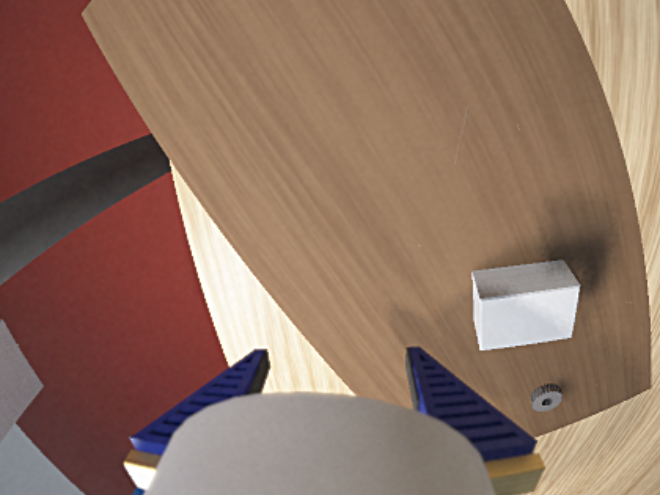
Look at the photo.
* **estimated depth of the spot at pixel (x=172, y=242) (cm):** 111.9
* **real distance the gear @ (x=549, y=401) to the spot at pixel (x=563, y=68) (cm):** 25.7
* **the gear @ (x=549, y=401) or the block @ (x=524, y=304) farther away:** gear
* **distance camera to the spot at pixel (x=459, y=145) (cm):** 18.4
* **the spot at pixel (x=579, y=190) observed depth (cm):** 17.9
